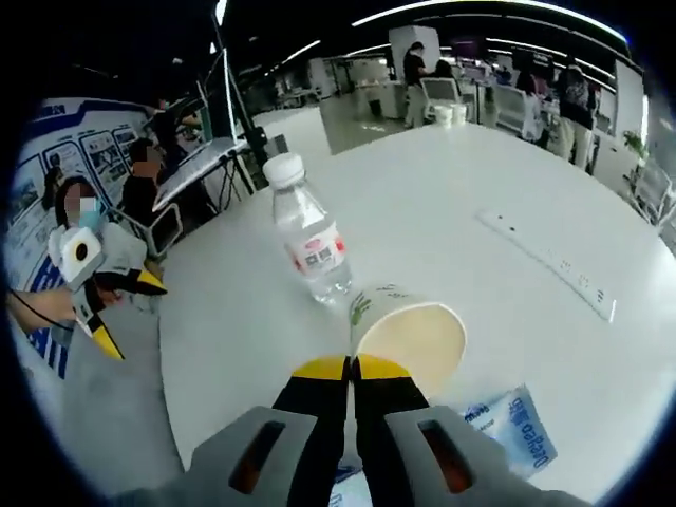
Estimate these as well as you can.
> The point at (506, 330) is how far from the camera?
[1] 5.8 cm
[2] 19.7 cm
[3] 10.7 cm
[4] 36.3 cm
2
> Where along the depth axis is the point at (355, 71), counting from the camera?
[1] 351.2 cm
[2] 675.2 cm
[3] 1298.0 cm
1
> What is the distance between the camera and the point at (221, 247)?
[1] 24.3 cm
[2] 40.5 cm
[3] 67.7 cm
2
